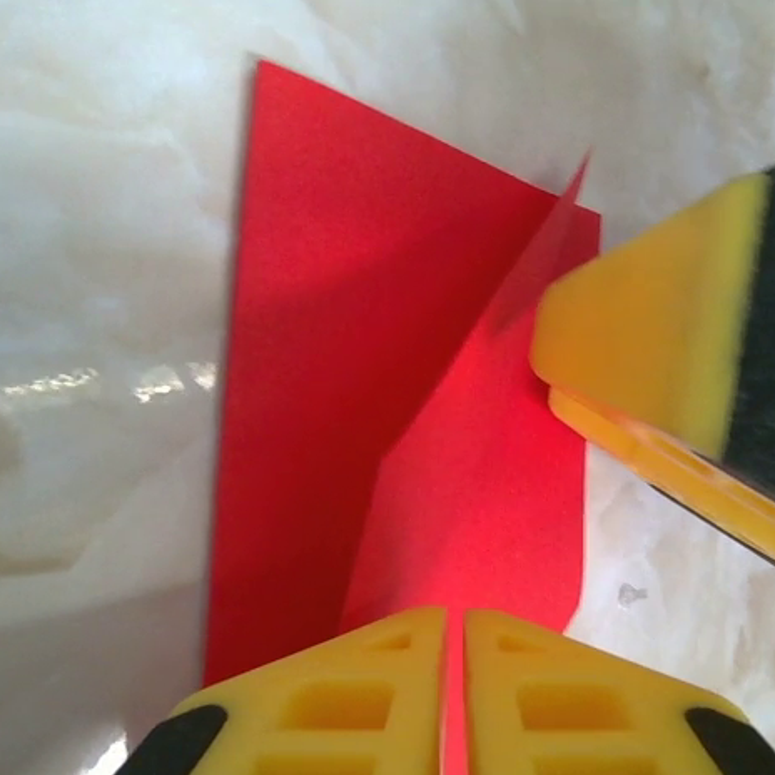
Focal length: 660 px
[request] Where is the red paper seen at (401, 470) left-right relative to the gripper fingers, and how far?
[reply] For the red paper seen at (401, 470): 1.1cm left.
[request] how far do the fingers have to go forward to get to the red paper seen at (401, 470)
[reply] 3.7cm along the approach axis.
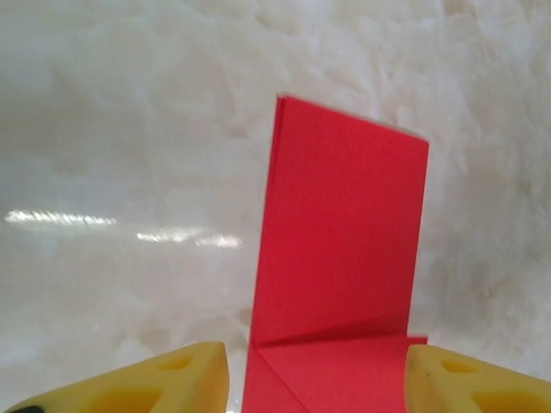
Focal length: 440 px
[request] Where is the red paper seen at (325, 398) left-right relative to the gripper fingers, and how far?
[reply] For the red paper seen at (325, 398): 0.4cm right.
[request] how far do the fingers have to go forward to get to the red paper seen at (325, 398)
[reply] 6.7cm along the approach axis.
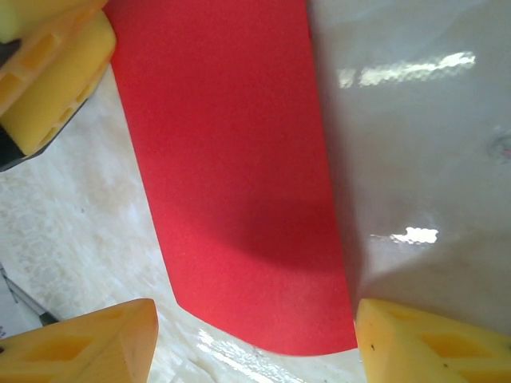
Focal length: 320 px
[request] Where is the red sheet seen at (215, 76) left-right relative to the gripper fingers, and how far?
[reply] For the red sheet seen at (215, 76): 1.3cm left.
[request] how far do the fingers have to go forward to get to the red sheet seen at (215, 76)
[reply] 3.7cm along the approach axis.
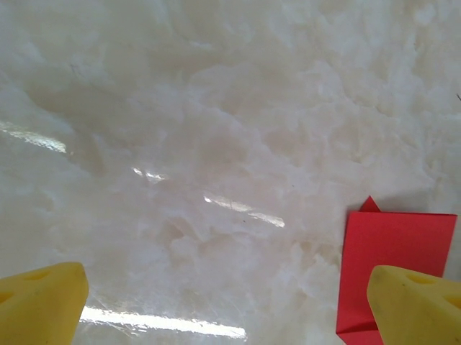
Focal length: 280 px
[request] Where is the red paper seen at (410, 241) left-right relative to the gripper fingers, and how far?
[reply] For the red paper seen at (410, 241): 14.0cm right.
[request] how far do the fingers have to go forward to get to the red paper seen at (410, 241)
[reply] 10.2cm along the approach axis.
